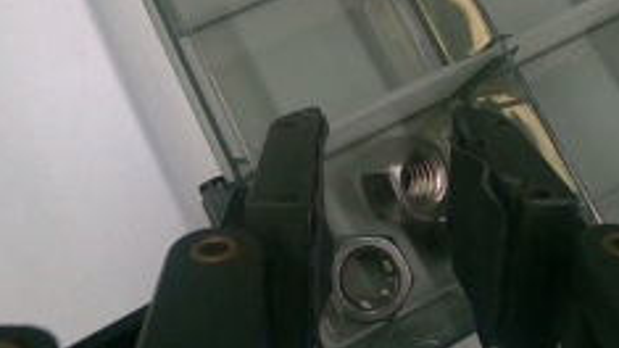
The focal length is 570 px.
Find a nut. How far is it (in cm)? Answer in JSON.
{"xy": [404, 167], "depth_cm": 14.6}
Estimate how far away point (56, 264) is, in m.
0.147
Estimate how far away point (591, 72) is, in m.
0.169
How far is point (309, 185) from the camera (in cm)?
7.8
